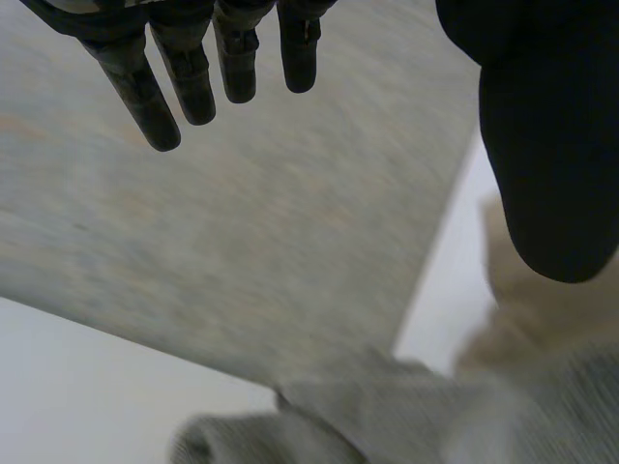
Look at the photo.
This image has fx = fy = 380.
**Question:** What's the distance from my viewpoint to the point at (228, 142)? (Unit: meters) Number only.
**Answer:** 0.515

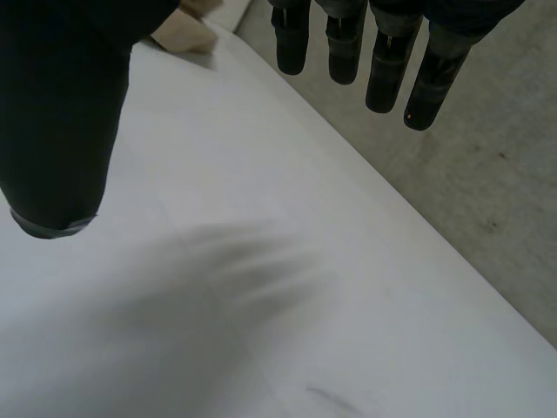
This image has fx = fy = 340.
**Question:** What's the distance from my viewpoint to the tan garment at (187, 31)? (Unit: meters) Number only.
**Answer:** 0.558

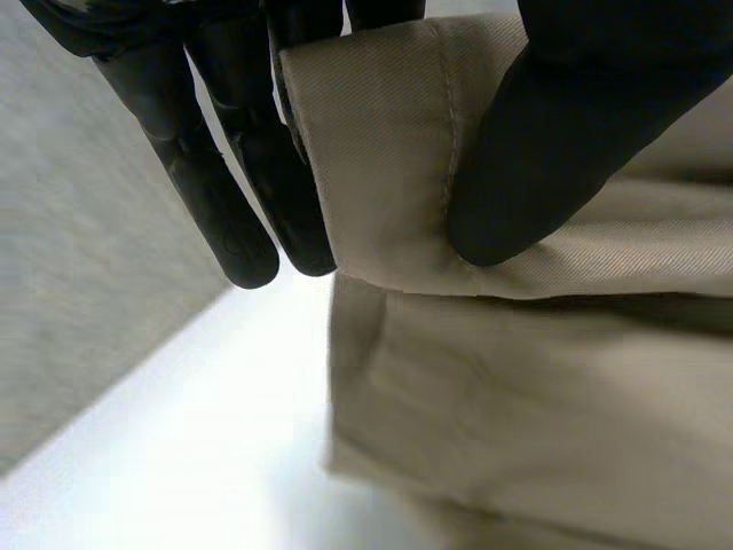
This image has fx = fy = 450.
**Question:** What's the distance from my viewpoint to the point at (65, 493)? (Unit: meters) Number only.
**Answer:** 0.383

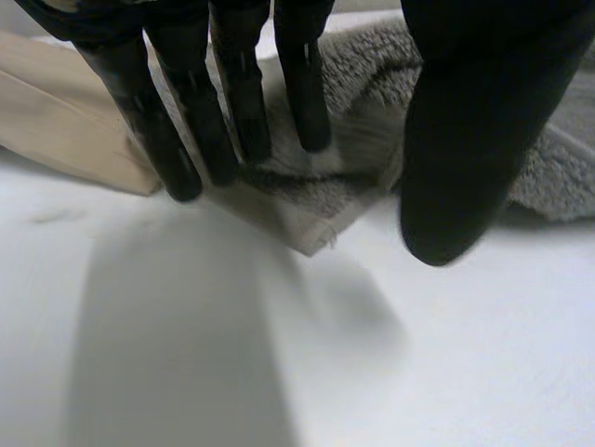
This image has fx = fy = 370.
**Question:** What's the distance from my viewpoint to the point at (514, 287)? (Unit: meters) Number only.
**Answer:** 0.284

